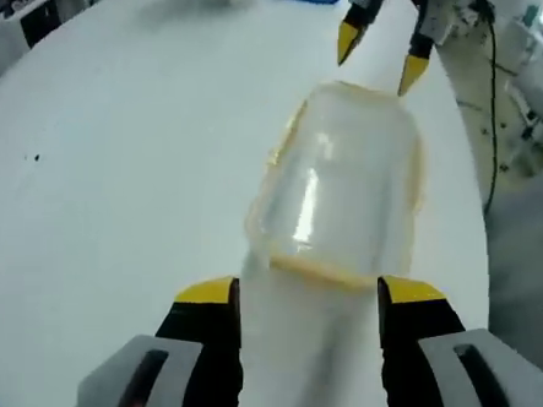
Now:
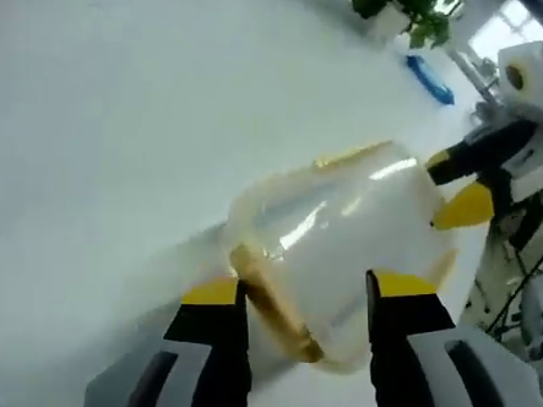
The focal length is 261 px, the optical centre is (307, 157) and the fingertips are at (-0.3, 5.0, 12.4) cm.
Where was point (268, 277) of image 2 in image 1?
[305, 265]
